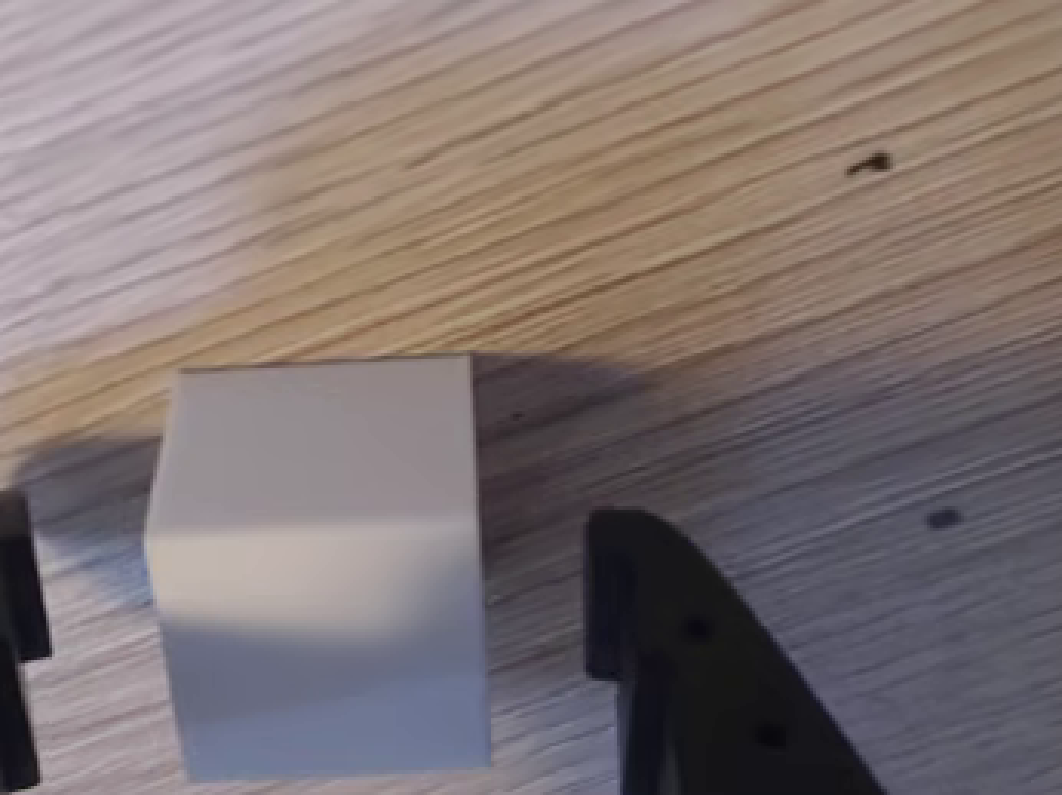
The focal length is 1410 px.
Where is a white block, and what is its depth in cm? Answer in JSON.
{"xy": [323, 569], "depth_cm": 10.7}
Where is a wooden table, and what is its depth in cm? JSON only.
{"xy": [934, 81], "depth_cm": 12.0}
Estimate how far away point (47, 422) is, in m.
0.130
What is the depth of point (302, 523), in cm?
10.7
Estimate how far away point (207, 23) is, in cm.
11.7
